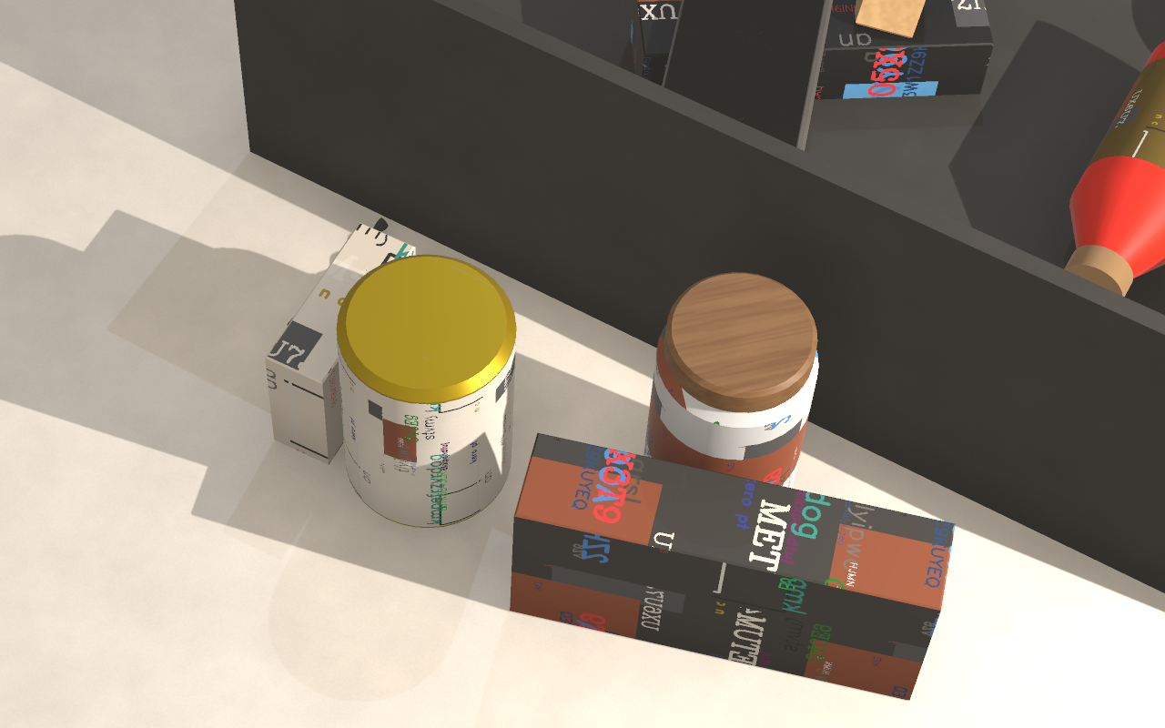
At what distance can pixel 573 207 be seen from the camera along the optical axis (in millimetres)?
1110

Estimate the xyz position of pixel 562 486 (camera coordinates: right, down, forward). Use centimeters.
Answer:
(-0.8, 5.0, 102.2)

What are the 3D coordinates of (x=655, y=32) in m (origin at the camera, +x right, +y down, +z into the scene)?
(0.035, -0.160, 1.212)

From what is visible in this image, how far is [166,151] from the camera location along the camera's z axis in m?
1.212

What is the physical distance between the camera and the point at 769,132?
3.765ft

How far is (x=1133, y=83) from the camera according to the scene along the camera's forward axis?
4.129 ft

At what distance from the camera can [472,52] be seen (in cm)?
106.1

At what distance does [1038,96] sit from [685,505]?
0.353 m

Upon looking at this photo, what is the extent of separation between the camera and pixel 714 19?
1.200m

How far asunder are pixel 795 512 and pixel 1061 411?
121mm

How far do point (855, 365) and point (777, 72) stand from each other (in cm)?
15.9

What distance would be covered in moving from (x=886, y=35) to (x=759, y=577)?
331 millimetres

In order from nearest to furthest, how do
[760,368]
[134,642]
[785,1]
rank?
1. [760,368]
2. [134,642]
3. [785,1]

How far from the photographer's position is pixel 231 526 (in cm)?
110.0

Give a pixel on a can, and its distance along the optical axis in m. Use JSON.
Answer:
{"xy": [427, 389], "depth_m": 1.013}

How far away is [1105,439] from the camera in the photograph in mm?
1040

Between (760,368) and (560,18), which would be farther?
(560,18)

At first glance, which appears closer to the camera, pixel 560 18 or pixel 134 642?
pixel 134 642

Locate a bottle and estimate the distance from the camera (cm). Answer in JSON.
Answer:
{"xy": [1125, 190], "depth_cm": 115.1}
